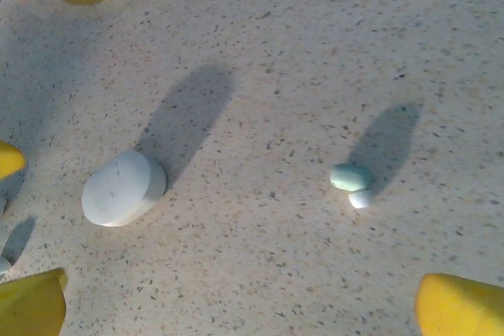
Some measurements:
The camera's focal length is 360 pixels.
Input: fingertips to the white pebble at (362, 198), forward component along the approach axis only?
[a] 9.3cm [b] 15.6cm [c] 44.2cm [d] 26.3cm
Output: a
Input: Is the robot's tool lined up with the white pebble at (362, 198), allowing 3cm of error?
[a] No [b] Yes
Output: a
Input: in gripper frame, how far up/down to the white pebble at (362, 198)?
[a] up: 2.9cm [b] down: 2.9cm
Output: b
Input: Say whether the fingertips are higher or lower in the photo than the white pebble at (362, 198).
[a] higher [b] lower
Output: b
